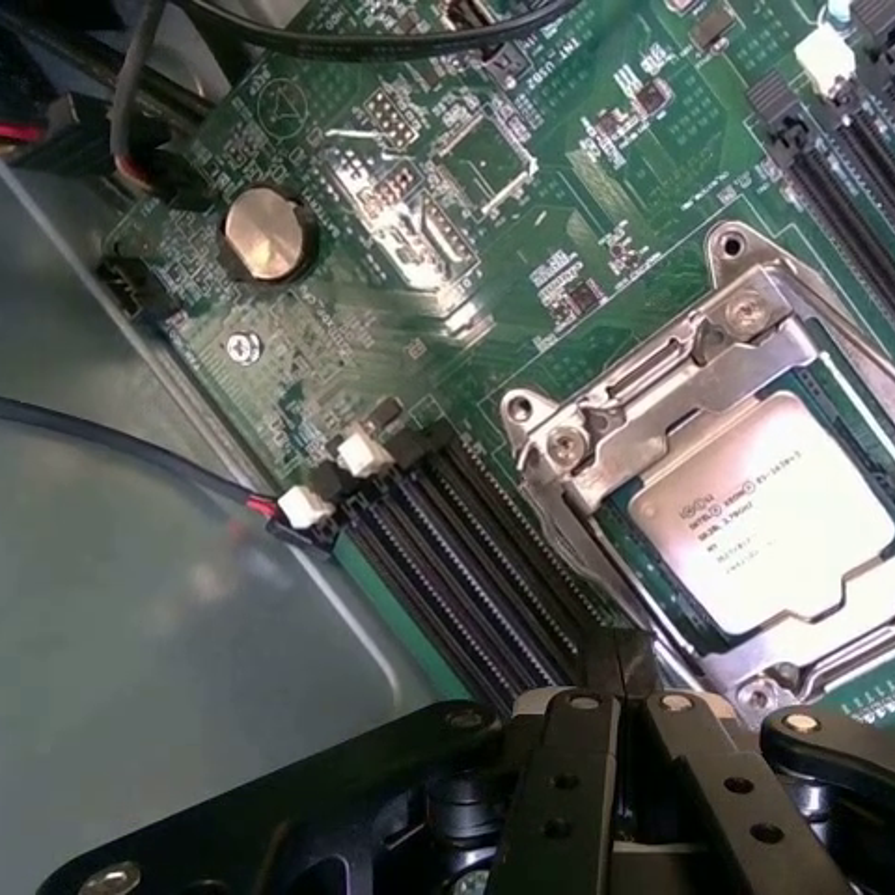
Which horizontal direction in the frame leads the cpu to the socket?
left

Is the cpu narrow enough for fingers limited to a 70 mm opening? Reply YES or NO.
YES.

